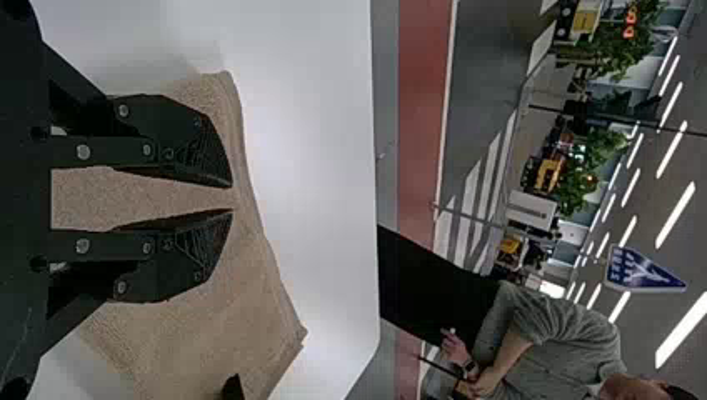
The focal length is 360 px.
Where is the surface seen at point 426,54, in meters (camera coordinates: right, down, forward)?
(0.509, -1.017, 2.534)

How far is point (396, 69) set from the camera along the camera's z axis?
2226 mm

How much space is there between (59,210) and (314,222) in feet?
0.965

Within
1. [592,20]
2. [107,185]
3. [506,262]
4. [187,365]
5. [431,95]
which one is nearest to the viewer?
[107,185]

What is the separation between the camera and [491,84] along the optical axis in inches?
166.80

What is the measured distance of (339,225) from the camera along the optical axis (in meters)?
0.540

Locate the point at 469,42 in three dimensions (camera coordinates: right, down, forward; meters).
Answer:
(1.036, -1.398, 3.216)

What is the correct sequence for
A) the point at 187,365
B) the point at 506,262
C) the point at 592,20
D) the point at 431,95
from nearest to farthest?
the point at 187,365 < the point at 431,95 < the point at 592,20 < the point at 506,262

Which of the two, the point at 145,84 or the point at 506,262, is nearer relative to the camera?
the point at 145,84

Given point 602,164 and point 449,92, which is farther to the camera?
point 602,164

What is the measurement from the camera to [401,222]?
3099 millimetres

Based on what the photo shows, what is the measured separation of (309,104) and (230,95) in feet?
0.482

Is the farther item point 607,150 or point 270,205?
point 607,150

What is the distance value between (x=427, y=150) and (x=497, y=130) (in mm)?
2623

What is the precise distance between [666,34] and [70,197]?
11.648 metres

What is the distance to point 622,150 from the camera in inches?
361.49

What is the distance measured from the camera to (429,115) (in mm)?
2915

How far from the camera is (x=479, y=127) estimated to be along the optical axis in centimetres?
436.4

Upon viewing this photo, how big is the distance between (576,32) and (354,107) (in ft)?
27.954

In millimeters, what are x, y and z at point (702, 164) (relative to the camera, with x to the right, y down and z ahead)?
(5058, -499, 5186)

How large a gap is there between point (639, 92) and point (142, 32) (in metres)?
10.985

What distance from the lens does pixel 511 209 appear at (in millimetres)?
7164

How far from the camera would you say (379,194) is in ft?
8.389
